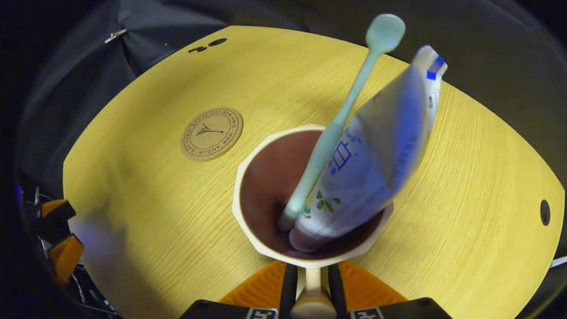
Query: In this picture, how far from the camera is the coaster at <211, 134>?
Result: ~25.9 cm
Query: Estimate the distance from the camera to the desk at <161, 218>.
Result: ~20.3 cm
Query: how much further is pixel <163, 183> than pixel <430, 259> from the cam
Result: ~10.1 cm
